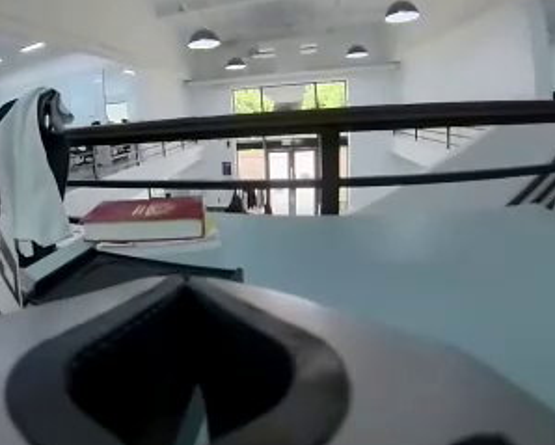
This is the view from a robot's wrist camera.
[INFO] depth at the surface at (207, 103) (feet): 22.5
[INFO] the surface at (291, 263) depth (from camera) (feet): 1.9
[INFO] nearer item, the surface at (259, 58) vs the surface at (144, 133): surface at (144, 133)
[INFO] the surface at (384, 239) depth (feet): 2.1
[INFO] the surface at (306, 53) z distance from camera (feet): 20.0
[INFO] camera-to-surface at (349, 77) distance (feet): 21.3
